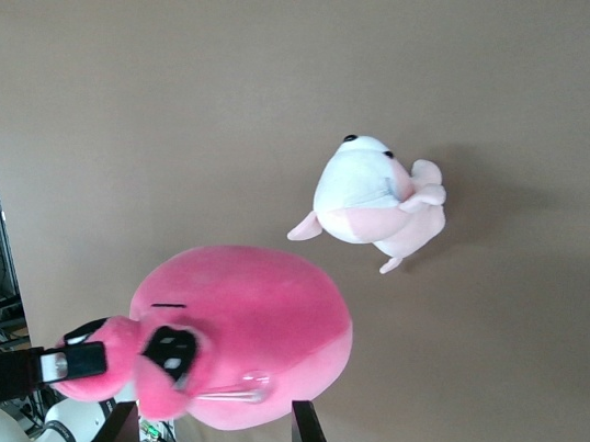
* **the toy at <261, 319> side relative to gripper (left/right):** right
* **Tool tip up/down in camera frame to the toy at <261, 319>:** up
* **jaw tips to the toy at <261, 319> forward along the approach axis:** 10.0 centimetres
